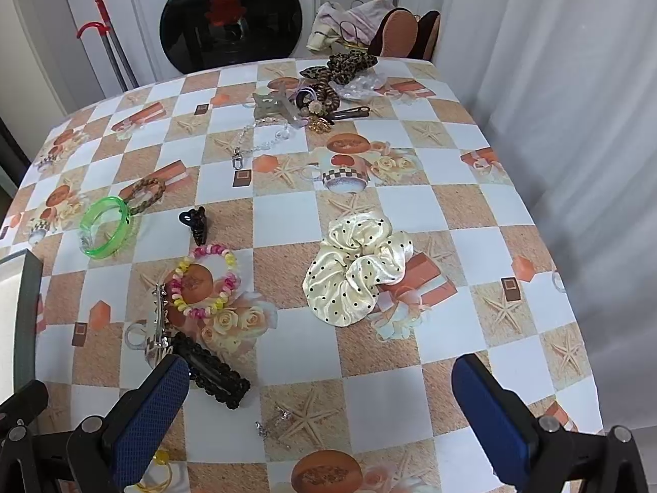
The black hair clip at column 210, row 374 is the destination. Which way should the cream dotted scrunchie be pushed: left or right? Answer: left
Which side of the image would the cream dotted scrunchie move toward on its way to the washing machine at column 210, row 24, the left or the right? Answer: left
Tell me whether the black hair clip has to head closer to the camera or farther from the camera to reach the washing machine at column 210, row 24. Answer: farther
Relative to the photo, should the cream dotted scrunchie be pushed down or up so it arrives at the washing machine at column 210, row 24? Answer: up
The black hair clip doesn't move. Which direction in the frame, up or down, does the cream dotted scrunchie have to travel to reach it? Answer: down
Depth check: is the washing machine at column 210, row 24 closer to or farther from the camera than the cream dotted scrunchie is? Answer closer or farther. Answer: farther
